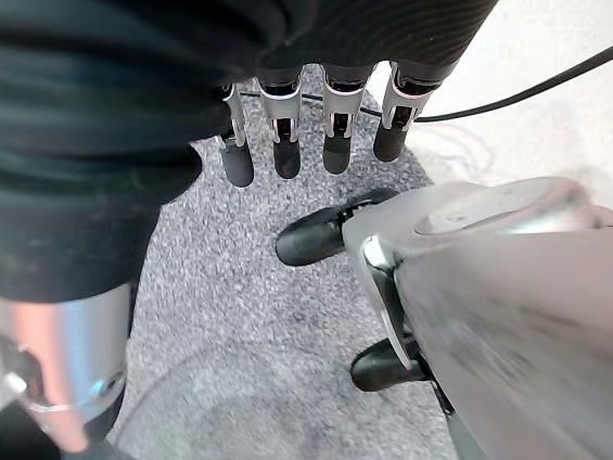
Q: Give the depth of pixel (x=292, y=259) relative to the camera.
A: 525 mm
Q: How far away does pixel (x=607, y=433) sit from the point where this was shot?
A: 66 mm
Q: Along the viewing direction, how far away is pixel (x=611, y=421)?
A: 66 mm
